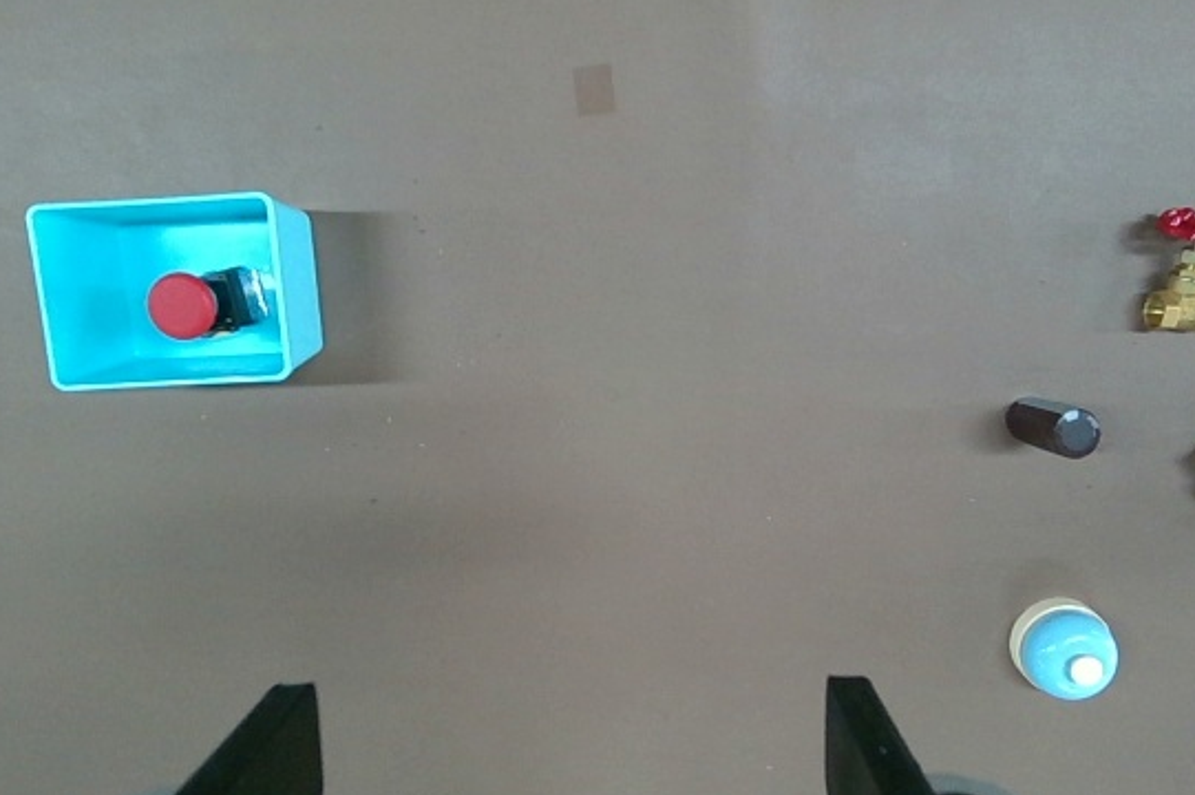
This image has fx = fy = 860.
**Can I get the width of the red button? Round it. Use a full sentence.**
To fit around the red button, the fingers should spread 4 cm.

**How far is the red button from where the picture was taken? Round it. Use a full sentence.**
Looking through the camera, the red button is about 48 cm away.

